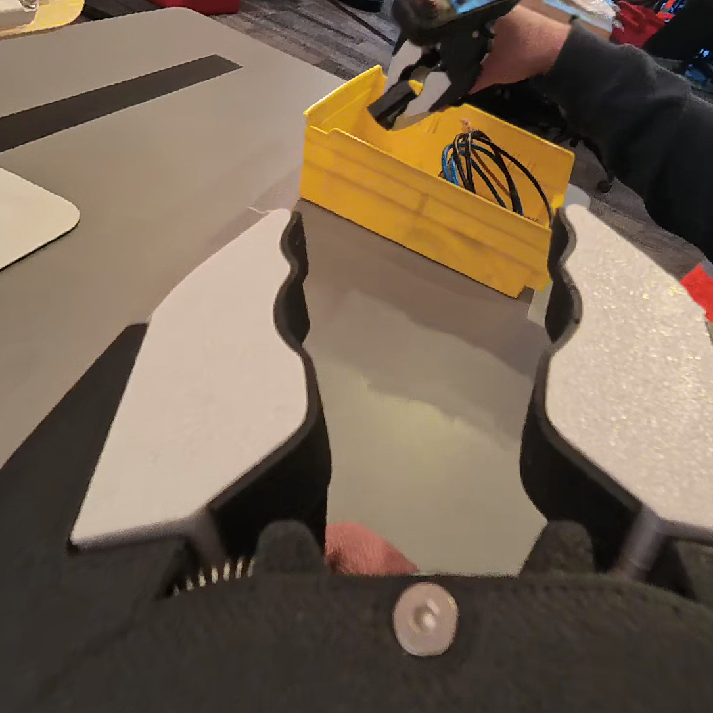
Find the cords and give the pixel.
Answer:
[494, 175]

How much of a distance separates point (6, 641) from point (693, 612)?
2.58 inches

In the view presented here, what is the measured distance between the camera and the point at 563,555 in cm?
6.0

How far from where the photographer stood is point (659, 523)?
6.1 centimetres

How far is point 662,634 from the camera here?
0.050 m

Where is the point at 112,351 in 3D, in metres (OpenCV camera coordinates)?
(-0.037, -0.002, 0.091)

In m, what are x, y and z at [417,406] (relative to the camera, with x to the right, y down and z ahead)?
(0.053, 0.034, 0.437)

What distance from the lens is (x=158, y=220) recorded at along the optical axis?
1.646ft

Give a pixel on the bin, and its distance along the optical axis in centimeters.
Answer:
(412, 202), 51.4 centimeters

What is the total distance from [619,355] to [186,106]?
688 millimetres

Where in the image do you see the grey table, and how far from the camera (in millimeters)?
(139, 202), 511 millimeters

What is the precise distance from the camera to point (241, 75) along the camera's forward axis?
0.734m

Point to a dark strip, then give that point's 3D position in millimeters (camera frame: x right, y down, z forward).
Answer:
[91,99], at (-295, -296, 598)

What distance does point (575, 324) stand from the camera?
0.280ft

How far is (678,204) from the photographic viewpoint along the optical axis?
1.552ft

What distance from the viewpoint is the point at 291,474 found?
0.249ft
